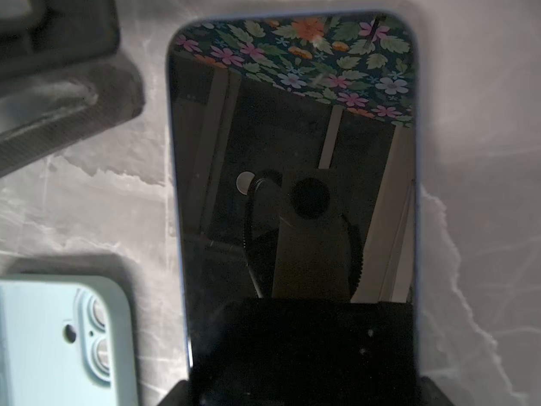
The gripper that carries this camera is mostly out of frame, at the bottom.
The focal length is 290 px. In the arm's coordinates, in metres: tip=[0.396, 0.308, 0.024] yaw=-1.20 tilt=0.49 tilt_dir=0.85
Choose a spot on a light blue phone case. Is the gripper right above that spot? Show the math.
Light blue phone case: pixel (48, 382)
Spot straight below the gripper: (296, 394)
Gap right in the picture ~ -0.116 m
Gap up in the picture ~ -0.014 m (measured in the arm's xy plane; from this camera angle, the point appears above the landing spot)
Picture right, in the arm's axes = (cos(yaw), sin(yaw)) = (cos(-1.20), sin(-1.20)) = (0.362, -0.932)
Picture up, in the arm's axes = (-sin(yaw), cos(yaw)) = (0.932, 0.362)
Move = gap right * picture right + gap up * picture up = -0.116 * (0.362, -0.932) + (-0.014) * (0.932, 0.362) = (-0.055, 0.103) m
Goal = tip + move = (0.396, 0.308) + (-0.055, 0.103) = (0.341, 0.411) m
Length of the move = sqrt((-0.055)**2 + 0.103**2) = 0.117 m
Lined up (within 0.02 m)? 0.117 >= 0.02, so no
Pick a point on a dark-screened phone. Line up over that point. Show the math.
Dark-screened phone: pixel (294, 158)
Spot straight below the gripper: (296, 394)
Gap right in the picture ~ -0.002 m
Gap up in the picture ~ 0.073 m
Picture right, in the arm's axes = (cos(yaw), sin(yaw)) = (cos(-1.20), sin(-1.20)) = (0.362, -0.932)
Picture up, in the arm's axes = (-sin(yaw), cos(yaw)) = (0.932, 0.362)
Move = gap right * picture right + gap up * picture up = -0.002 * (0.362, -0.932) + 0.073 * (0.932, 0.362) = (0.067, 0.028) m
Goal = tip + move = (0.396, 0.308) + (0.067, 0.028) = (0.463, 0.336) m
Length of the move = sqrt(0.067**2 + 0.028**2) = 0.073 m
Lined up already (within 0.02 m)? 0.073 >= 0.02, so no
